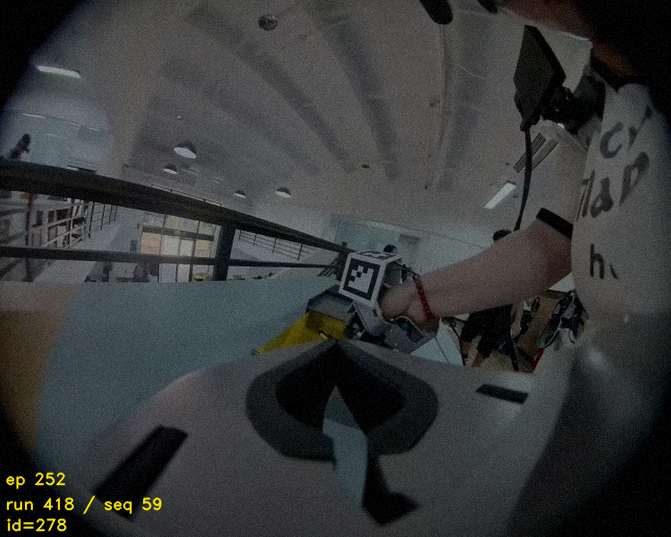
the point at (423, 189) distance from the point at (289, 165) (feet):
14.3
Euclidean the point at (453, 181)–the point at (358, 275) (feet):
16.3
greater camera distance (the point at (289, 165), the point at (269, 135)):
point at (289, 165)
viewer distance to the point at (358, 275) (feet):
0.8
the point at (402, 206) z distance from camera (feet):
14.9
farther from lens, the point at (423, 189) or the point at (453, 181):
point at (423, 189)
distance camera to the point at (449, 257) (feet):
14.2
